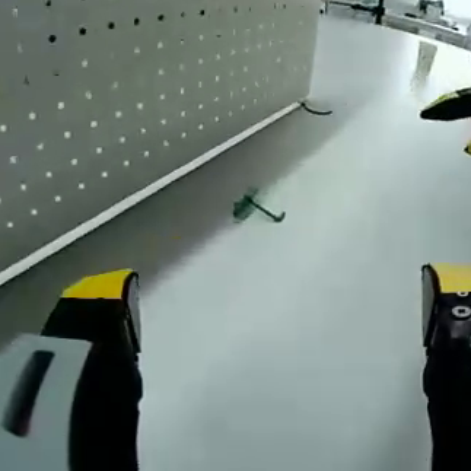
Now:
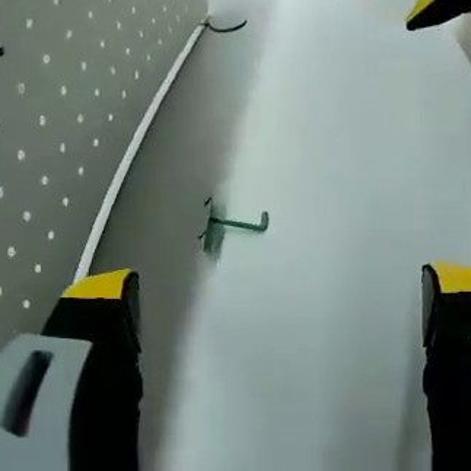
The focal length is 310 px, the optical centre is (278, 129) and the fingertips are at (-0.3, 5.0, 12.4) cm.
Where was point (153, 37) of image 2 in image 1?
[252, 95]
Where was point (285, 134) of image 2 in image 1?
[322, 180]
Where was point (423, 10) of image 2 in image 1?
[434, 106]
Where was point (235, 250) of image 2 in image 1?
[254, 222]
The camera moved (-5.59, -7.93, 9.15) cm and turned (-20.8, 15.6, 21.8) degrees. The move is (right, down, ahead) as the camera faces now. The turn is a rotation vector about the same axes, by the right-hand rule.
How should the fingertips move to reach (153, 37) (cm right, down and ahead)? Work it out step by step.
Same point in image 1: (252, 95)
Lens distortion: too large to triangulate
Depth by eye ≈ 27.3 cm
Right of the camera ≈ -12.0 cm
Down from the camera ≈ -8.9 cm
Offset = (right, down, depth) − fingertips = (-12.0, -8.9, 27.3) − (-0.3, 5.0, 12.4) = (-11.7, -13.9, 14.9) cm
Would the fingertips close on that exact spot? no
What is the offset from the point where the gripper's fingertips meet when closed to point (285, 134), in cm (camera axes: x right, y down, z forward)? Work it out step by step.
Same point in image 1: (322, 180)
Lens distortion: small
Corrected for the turn = (322, 180) rotated by (20.8, -15.6, -21.8) degrees = (232, 64)
Disparity in y = 64 − 134 = -70 px
Pixels from centre = 64 − 129 = -65 px
Depth = (focal length × move down − pixels from centre × move ahead) ÷ disparity = (310 × (-7.93) − (-65) × 9.15) ÷ (-70) = (-2458.3 − (-594.75)) ÷ (-70) = -1863.55 ÷ (-70) = 26.6 cm
Right of the camera = (x − centre x) × depth ÷ focal length = (285 − 278) × 26.6 ÷ 310 = 0.6 cm
Down from the camera = (y − centre y) × depth ÷ focal length = (134 − 129) × 26.6 ÷ 310 = 0.4 cm
Offset = (right, down, depth) − fingertips = (0.6, 0.4, 26.6) − (-0.3, 5.0, 12.4) = (0.9, -4.6, 14.2) cm
Would the fingertips close on that exact spot? no
